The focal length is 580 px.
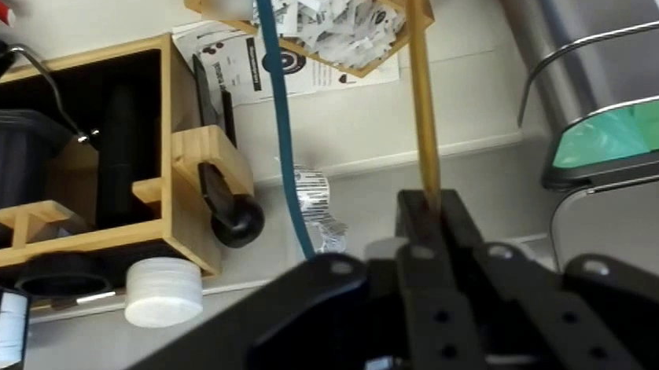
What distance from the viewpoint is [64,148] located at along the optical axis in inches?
23.79

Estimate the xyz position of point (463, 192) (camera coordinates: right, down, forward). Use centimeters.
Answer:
(13.1, 0.8, 56.8)

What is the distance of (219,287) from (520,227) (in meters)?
0.298

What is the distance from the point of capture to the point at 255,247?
58.8 cm

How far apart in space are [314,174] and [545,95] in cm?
26.8

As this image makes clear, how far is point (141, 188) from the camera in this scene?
46.7cm

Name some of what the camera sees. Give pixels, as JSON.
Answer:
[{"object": "stick", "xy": [417, 42]}]

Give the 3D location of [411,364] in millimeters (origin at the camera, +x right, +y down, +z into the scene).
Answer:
(12, 26, 86)

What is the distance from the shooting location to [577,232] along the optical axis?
0.478 meters

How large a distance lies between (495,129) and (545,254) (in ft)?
0.434

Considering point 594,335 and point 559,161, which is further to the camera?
point 559,161

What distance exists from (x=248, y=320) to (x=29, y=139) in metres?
0.543

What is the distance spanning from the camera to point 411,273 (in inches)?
4.62

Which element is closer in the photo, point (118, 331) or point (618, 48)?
point (618, 48)

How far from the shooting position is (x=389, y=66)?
1.953ft

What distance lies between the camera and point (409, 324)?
0.096m

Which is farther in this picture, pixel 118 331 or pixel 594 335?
pixel 118 331

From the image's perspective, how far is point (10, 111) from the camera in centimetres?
54.0
